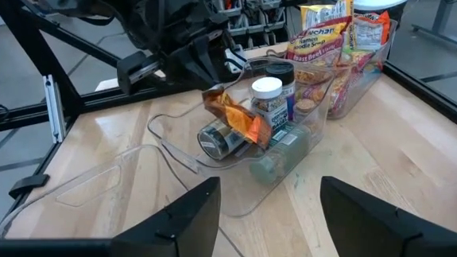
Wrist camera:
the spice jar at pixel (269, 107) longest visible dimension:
8.2 centimeters
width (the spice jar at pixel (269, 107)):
5.1 centimeters
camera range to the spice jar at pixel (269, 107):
37.0 centimeters
